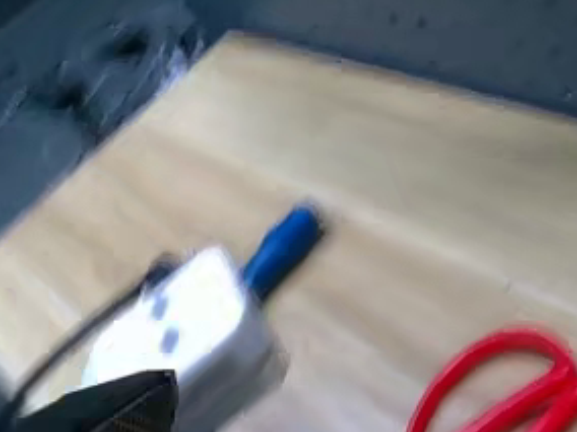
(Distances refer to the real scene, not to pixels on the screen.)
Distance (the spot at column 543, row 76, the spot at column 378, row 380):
17.7 centimeters
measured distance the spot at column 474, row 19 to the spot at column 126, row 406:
36.8 centimeters
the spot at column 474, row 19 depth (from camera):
41.5 centimeters
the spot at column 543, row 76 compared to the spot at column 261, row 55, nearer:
the spot at column 543, row 76
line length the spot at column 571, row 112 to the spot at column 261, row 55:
28.4 centimeters
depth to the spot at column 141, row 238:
52.6 centimeters
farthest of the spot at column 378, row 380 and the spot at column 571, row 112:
the spot at column 571, row 112
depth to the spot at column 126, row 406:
8.6 centimeters
